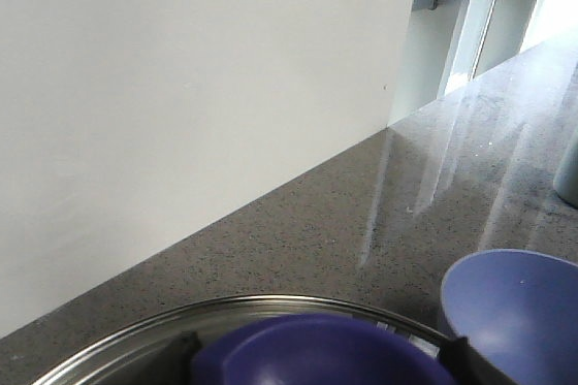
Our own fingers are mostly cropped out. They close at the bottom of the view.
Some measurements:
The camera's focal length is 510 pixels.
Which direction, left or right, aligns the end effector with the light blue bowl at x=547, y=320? Right.
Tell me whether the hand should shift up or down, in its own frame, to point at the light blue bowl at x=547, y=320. Down.
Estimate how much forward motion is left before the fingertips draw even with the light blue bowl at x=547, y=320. 0.241 m.
